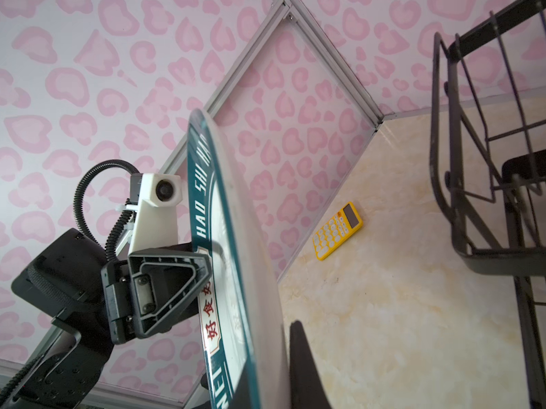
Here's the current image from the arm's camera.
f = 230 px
which one is more distant the spot at 498,253 or the yellow calculator located at 338,230 -> The yellow calculator located at 338,230
which one is more distant the spot at 310,134 or the spot at 428,391 -> The spot at 310,134
which one is more distant the spot at 124,19 or the spot at 10,388 -> The spot at 124,19
What's the distance from my viewpoint to the spot at 303,250? No need to be exact. Spell it out. -> Six hundred twenty-eight millimetres
How distant is the yellow calculator located at 338,230 from the spot at 10,388? No need to be exact. Spell it out. -> Five hundred thirty-eight millimetres
Can you tell how far the spot at 387,67 is from the camera? No need to be exact. Spell it out. -> Five hundred sixty millimetres
Roughly how far is the spot at 498,253 from the spot at 387,67 in the actual scene? No need to be exact. Spell it out. -> Five hundred ninety-seven millimetres
